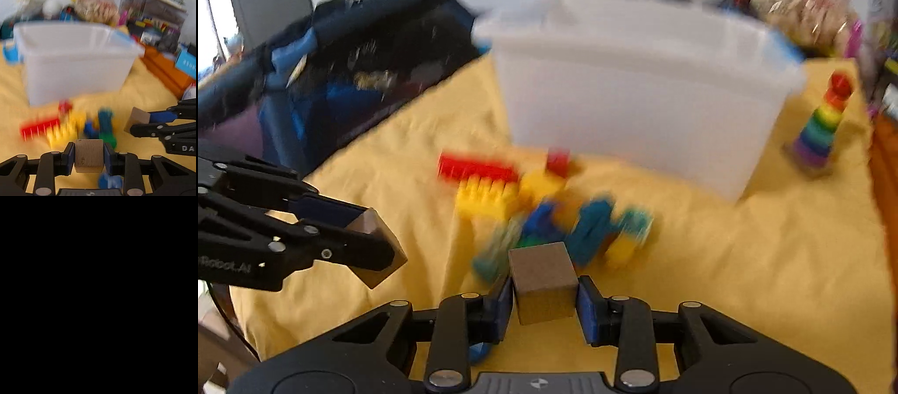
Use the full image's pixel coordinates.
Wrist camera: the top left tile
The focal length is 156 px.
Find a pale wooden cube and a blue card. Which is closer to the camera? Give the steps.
Pale wooden cube: pixel (88, 155), depth ≈ 13.1 cm
Blue card: pixel (190, 65), depth ≈ 39.2 cm
Comparison: 13.1 < 39.2
Closer to the camera: pale wooden cube
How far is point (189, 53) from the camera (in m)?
0.384
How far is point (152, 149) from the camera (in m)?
0.282
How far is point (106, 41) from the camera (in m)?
0.409
